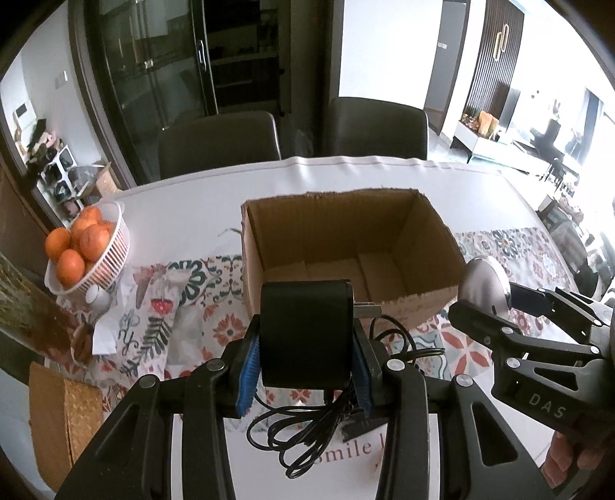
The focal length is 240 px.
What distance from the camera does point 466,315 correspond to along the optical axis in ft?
0.38

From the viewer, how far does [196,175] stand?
0.55 m

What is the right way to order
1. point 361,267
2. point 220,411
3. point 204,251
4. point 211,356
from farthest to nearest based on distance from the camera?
point 204,251 > point 361,267 > point 211,356 > point 220,411

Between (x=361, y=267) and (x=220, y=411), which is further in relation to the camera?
(x=361, y=267)

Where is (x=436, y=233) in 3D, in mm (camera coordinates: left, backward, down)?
(-169, -269, -36)

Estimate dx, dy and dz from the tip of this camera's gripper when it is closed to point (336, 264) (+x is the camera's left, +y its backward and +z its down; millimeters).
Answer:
(-51, -254, -30)

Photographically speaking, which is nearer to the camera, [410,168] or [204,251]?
[204,251]

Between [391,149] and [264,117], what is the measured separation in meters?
0.45

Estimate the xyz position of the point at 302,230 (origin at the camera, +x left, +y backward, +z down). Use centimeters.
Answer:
(0.3, -31.5, -4.2)

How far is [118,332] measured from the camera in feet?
0.80

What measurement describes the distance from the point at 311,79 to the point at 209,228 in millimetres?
1341

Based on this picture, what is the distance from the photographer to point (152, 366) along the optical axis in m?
0.26

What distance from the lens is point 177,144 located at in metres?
0.55

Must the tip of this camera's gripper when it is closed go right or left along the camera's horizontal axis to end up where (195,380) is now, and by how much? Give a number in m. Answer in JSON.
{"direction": "left", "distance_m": 0.036}

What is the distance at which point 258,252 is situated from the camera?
32.3 centimetres

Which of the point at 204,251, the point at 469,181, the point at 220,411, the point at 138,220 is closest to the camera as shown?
the point at 220,411

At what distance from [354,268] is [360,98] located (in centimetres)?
63.8

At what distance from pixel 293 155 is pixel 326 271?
151.1 cm

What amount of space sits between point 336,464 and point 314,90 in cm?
172.4

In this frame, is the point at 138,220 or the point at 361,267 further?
the point at 138,220

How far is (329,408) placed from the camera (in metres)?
0.10

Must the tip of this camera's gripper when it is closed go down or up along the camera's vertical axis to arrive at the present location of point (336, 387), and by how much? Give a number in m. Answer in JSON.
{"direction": "down", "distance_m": 0.025}

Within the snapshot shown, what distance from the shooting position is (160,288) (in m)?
0.31

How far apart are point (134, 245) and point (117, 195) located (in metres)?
0.28

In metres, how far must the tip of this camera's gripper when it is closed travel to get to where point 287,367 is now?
0.03

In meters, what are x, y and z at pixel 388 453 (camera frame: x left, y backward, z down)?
(-0.022, -0.043, 0.050)

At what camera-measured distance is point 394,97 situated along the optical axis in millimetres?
1131
